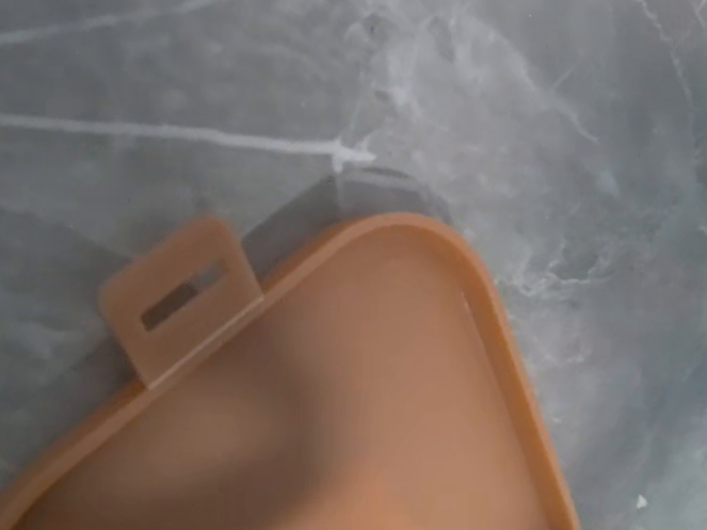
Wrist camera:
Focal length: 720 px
When the point at <449, 142> and the point at <259, 80> are compared by distance to the camera, the closer is the point at <259, 80>.
The distance of the point at <227, 351> from the point at <483, 253> is about 6.4 centimeters.
Relative to the camera, the point at <28, 479> sits at a depth of 8.9 centimeters.
Comparing the point at <483, 253> and the point at <282, 179>, the smaller distance from the camera belongs to the point at <282, 179>.
From the viewpoint of this photo, the point at <326, 414> is 12.0 centimeters away.
